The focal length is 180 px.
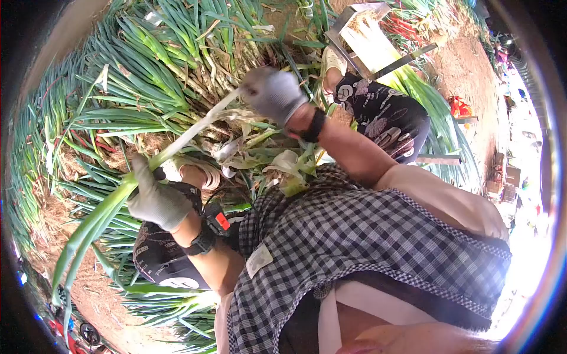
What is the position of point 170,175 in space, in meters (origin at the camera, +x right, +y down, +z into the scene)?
(-0.427, -0.006, 0.628)

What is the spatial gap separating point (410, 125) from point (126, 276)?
4.237 feet

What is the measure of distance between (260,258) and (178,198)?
154 mm

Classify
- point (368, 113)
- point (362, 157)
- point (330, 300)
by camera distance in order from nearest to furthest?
point (330, 300) < point (362, 157) < point (368, 113)

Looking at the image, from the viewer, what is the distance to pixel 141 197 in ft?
0.67

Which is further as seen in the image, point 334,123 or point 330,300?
point 334,123

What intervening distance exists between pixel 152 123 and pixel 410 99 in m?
0.87

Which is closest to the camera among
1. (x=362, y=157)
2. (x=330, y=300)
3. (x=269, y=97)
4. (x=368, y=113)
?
(x=330, y=300)

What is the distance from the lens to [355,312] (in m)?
0.13

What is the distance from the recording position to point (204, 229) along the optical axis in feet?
0.91

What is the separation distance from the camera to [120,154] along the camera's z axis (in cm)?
54.4

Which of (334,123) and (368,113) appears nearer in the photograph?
(334,123)

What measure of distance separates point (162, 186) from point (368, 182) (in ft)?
1.21

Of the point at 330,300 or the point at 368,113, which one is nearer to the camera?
the point at 330,300

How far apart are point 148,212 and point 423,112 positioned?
2.025ft

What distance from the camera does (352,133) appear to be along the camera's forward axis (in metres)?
0.30

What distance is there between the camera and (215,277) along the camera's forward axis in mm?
285

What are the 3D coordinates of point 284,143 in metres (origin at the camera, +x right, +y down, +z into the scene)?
(0.020, -0.106, 0.585)

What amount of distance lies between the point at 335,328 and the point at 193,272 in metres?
0.31

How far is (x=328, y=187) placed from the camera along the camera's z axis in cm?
39.6

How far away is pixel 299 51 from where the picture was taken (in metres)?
0.68

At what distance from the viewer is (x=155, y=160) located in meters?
0.23

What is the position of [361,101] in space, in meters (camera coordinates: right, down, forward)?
(0.264, -0.240, 0.499)
